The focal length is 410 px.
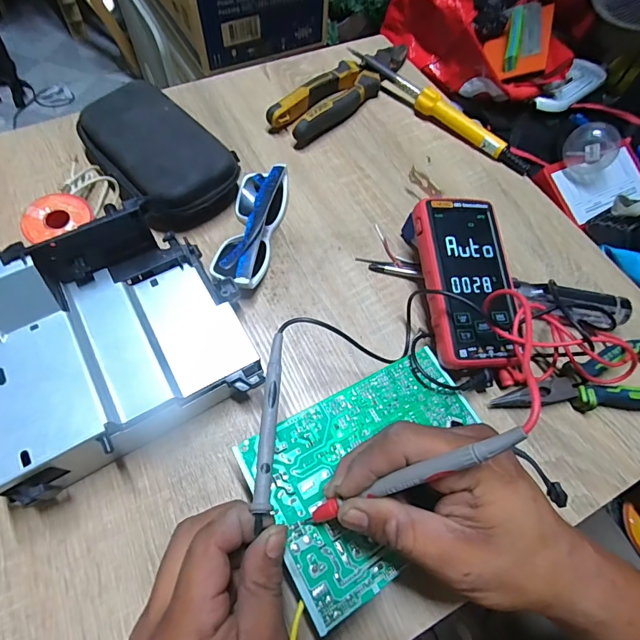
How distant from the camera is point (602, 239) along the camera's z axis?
77.0 centimetres

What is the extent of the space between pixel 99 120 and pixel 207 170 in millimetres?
127

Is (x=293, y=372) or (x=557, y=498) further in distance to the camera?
(x=293, y=372)

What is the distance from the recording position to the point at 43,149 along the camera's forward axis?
0.441 m

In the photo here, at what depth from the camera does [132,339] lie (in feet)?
0.971

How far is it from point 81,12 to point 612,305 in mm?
2090

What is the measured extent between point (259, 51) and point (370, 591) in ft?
2.922

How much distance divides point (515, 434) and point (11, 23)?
2.364m

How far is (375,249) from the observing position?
400 millimetres

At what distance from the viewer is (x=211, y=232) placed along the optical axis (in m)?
0.400

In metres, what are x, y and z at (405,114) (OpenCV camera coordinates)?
(0.104, -0.249, 0.491)

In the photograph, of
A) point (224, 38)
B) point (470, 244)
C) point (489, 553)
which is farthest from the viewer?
point (224, 38)

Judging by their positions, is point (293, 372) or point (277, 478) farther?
point (293, 372)

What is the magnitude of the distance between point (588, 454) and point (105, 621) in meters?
0.361

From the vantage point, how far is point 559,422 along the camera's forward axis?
331mm

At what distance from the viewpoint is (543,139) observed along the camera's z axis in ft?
2.872

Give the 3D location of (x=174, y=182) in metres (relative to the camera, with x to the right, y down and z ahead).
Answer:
(-0.131, -0.124, 0.366)

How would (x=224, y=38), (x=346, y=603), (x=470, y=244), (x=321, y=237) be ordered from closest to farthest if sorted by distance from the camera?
(x=346, y=603) < (x=470, y=244) < (x=321, y=237) < (x=224, y=38)

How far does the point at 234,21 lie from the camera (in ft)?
2.385

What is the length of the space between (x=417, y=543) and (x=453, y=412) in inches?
4.88

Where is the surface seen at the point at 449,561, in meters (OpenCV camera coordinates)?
(0.064, 0.119, 0.202)

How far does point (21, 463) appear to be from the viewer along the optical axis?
0.238 meters

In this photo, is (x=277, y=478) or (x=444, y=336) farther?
(x=444, y=336)
